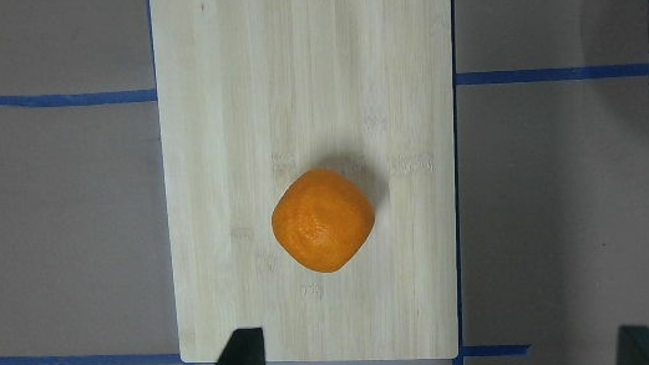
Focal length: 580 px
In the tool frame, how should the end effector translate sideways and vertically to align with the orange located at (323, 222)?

6.1 cm left, then 3.2 cm down

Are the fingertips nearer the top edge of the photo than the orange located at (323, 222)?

no

